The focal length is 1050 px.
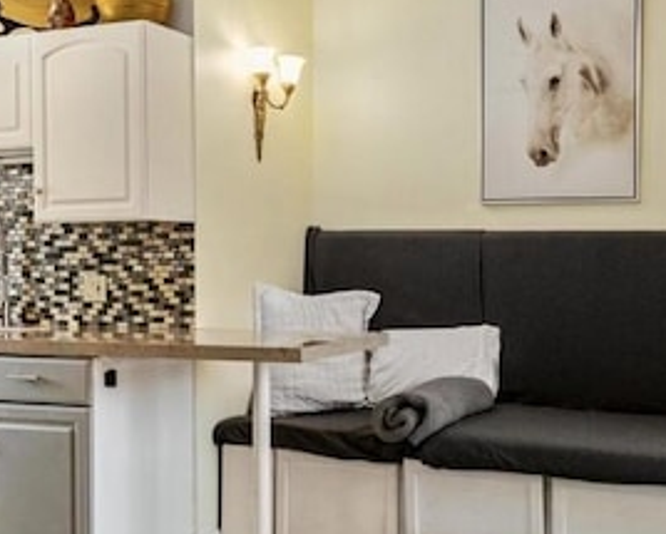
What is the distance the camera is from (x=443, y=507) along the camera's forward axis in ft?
12.4

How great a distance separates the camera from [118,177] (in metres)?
3.96

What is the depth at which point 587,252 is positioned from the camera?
4.25m

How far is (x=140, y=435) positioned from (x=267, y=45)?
5.85 feet

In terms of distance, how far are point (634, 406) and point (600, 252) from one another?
0.63 m

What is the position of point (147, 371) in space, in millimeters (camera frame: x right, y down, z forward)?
(-666, 377, 3832)

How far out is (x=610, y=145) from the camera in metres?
4.28

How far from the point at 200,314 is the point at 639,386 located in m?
1.76

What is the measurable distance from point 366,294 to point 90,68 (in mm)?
1478

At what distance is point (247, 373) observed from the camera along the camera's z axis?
4420 mm

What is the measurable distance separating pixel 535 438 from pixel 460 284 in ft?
3.39

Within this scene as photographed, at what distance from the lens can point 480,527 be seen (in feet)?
12.2

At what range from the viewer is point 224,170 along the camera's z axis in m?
4.26

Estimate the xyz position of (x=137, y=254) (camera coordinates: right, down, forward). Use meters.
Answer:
(-0.78, -0.05, 4.27)

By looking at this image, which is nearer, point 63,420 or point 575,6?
point 63,420

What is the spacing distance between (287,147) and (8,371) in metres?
1.66

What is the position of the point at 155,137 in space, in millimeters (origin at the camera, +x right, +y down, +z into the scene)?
(-660, -484, 3956)

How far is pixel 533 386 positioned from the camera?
14.2 ft

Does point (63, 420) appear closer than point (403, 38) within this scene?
Yes

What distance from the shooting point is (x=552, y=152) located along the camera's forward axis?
173 inches

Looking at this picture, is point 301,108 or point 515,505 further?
point 301,108
